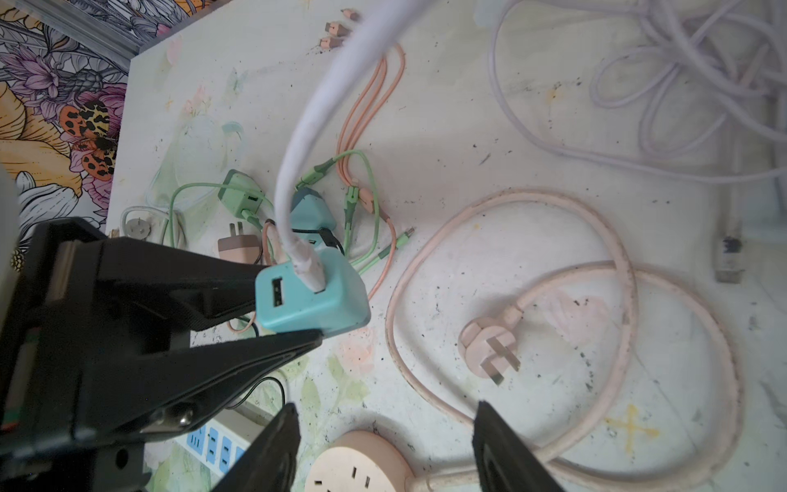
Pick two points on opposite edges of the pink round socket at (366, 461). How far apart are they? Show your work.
True span ≈ 7.8 cm
Opposite edges: (315, 461), (406, 461)
Span in pixels = 406 − 315 = 91 px
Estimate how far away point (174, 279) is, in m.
0.116
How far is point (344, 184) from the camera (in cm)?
28.5
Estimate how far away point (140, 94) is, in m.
0.543
